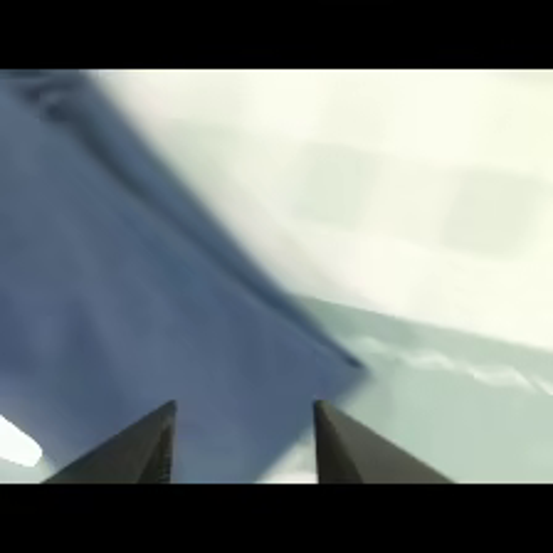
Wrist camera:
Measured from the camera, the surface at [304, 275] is 306 millimeters away.
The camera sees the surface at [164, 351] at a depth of 348 millimeters.
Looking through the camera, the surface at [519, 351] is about 273 millimeters away.
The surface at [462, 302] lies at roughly 278 millimeters from the camera.
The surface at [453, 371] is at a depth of 288 millimeters.
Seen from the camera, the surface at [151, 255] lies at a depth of 336 millimeters.
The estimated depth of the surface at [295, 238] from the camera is 303 millimeters.
